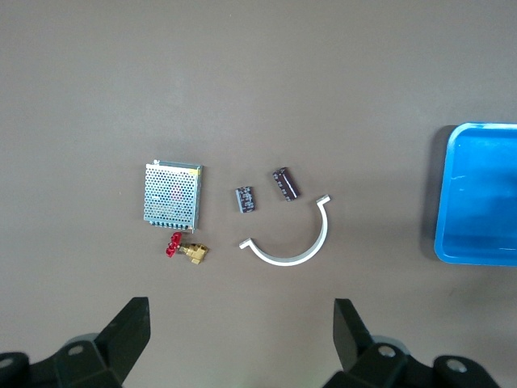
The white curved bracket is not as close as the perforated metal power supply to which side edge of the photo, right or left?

Left.

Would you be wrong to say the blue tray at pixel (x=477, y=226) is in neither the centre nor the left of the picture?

No.

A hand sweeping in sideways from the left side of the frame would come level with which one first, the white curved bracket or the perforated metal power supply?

The perforated metal power supply.

